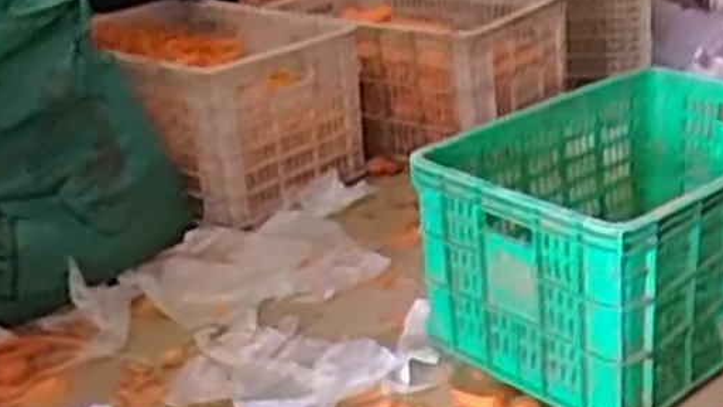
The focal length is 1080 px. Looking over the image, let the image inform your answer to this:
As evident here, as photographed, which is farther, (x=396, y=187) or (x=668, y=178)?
(x=396, y=187)

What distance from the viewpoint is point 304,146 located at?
1.84 meters

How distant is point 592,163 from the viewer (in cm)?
148.8

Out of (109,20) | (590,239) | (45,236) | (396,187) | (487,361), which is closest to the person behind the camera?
(590,239)

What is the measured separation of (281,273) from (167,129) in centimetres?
31.6

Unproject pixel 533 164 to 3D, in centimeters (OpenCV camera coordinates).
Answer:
(23.1, -5.2, 143.0)

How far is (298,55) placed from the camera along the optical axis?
5.965 feet

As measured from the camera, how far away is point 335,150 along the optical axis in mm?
1896

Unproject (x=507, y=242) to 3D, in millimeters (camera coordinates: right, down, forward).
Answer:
(165, 44, 1204)

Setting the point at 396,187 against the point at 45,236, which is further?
the point at 396,187

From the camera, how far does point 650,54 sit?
7.382 feet

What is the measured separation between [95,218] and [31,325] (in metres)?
0.17

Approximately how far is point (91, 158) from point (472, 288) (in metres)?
0.56

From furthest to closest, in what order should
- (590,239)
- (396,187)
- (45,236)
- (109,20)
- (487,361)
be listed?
(109,20), (396,187), (45,236), (487,361), (590,239)

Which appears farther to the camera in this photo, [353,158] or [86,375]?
[353,158]

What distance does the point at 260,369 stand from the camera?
1375 mm

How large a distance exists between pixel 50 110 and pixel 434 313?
1.820 feet

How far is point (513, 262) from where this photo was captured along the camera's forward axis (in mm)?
1209

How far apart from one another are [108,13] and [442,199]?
3.345 ft

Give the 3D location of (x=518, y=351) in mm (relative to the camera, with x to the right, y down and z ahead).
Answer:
(186, 174, 1258)

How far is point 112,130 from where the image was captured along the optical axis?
5.097ft

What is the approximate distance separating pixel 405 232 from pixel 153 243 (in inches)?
14.60

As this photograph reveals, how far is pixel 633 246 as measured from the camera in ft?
3.55
